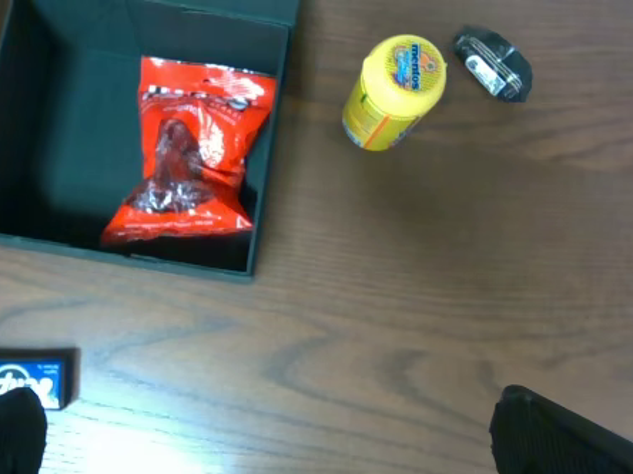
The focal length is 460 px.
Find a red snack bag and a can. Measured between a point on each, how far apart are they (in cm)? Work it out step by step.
Red snack bag: pixel (204, 100), depth ≈ 35.0 cm
Can: pixel (398, 91), depth ≈ 30.7 cm
Difference across the image ≈ 13.5 cm
Depth difference = 35.0 - 30.7 = 4.3 cm
Distance = √(difference across the image² + depth difference²) = √(13.5² + 4.3²) = 14.2 cm
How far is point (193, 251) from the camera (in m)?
0.37
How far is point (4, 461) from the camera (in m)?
0.08
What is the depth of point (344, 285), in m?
0.38
